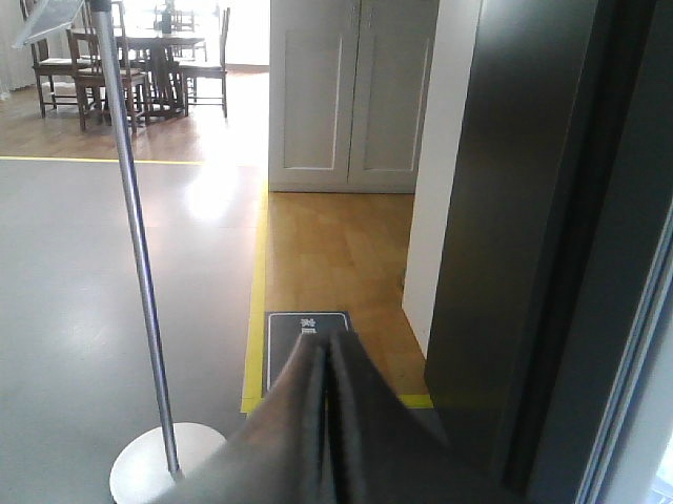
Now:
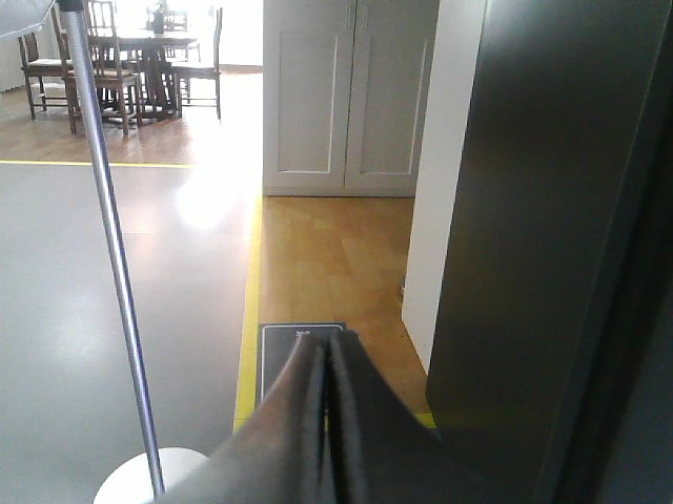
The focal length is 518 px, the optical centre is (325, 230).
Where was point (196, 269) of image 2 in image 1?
[204, 260]
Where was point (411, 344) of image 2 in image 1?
[411, 331]
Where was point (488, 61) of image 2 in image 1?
[482, 60]
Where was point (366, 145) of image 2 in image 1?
[369, 142]
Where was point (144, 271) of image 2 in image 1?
[154, 262]
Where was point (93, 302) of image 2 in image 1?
[106, 291]
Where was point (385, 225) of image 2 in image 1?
[387, 220]
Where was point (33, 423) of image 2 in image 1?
[52, 401]
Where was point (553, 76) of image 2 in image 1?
[539, 72]
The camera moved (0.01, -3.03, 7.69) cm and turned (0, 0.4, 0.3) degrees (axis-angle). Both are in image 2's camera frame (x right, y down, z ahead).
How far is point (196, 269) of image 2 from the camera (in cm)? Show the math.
Match in image 1: (204, 260)
Lens distortion: small
With the camera's turn undone = (204, 260) rotated by (0, -0.4, -0.3) degrees = (200, 261)
Parallax in y = 261 - 269 = -8 px, too small to triangulate
Estimated depth ≈ 224.6 cm
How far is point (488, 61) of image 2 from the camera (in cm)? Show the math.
Match in image 1: (482, 60)
Lens distortion: small
With the camera's turn undone = (482, 60) rotated by (0, -0.4, -0.3) degrees = (477, 60)
Parallax in x = 477 - 488 = -11 px
Pixels from centre = 477 - 325 = 152 px
Depth = (focal length · move right - pixels from centre · move ahead) / parallax = (518 · 0.01 - 152 · 7.69) / (-11) = (5.18 - 1168.88) / (-11) = -1163.7 / (-11) = 105.8 cm
